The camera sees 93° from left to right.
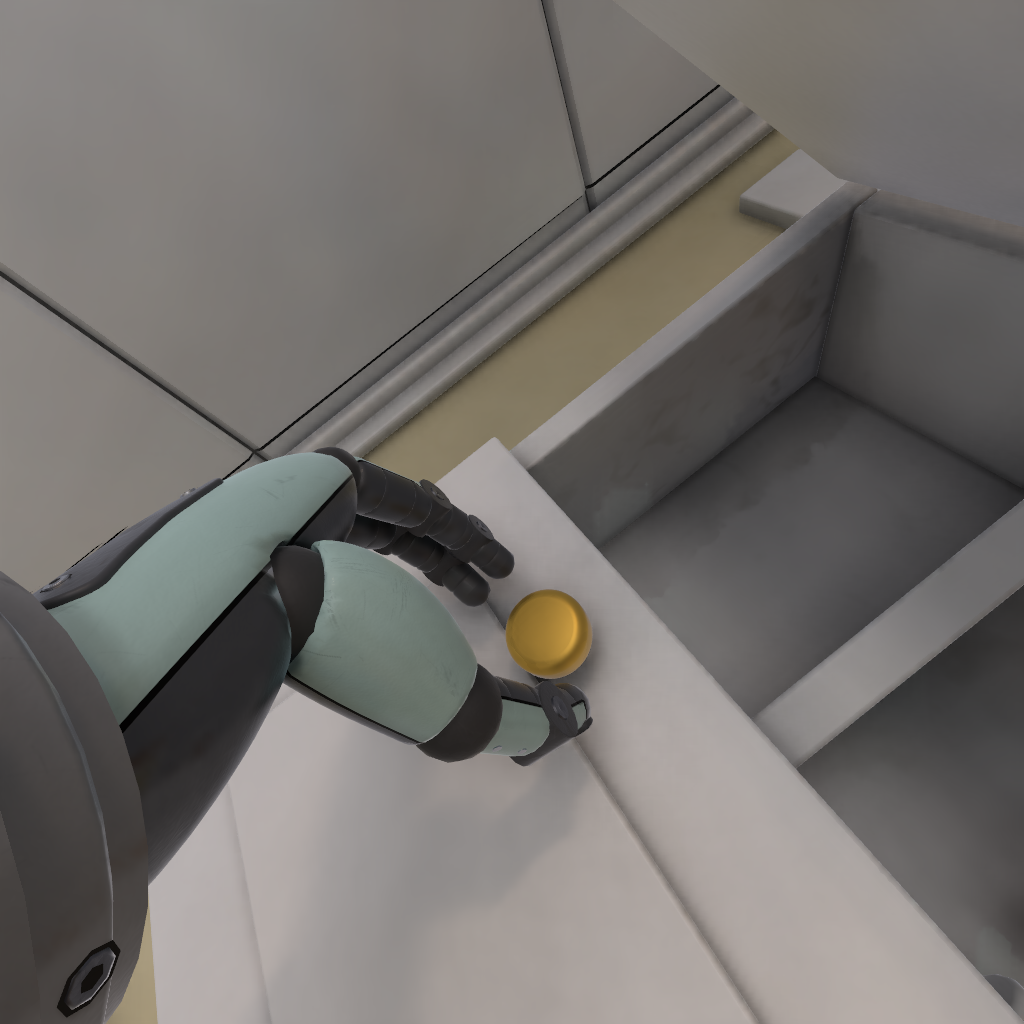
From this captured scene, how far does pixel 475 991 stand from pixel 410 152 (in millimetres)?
482

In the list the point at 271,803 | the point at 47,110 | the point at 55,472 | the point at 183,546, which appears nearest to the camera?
the point at 183,546

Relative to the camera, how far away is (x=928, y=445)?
29.8cm

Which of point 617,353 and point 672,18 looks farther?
point 617,353

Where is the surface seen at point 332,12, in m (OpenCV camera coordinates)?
(-0.113, -0.315, 0.304)

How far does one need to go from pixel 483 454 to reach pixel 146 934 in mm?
424

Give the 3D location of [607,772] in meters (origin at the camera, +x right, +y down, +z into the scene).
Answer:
(0.030, 0.083, 0.154)

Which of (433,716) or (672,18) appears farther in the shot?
(672,18)

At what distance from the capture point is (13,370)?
0.338 meters

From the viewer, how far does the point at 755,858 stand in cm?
13.2

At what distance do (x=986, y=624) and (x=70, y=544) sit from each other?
0.670 meters

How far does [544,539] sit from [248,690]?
0.149 metres

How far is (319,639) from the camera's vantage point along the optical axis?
0.235 feet

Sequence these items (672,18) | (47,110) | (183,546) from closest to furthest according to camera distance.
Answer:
1. (183,546)
2. (672,18)
3. (47,110)

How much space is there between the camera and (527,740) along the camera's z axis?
10.2 cm

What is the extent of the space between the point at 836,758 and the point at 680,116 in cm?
57.3

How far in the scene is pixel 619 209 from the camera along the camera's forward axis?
48.8cm

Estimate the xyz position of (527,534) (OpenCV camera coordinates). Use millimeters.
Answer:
(7, 10, 205)

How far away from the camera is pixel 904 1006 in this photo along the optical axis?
0.111 metres

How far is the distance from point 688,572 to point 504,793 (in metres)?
0.203

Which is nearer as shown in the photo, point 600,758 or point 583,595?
point 600,758

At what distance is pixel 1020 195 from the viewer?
16.3 centimetres

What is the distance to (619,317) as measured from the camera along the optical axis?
1.490 feet
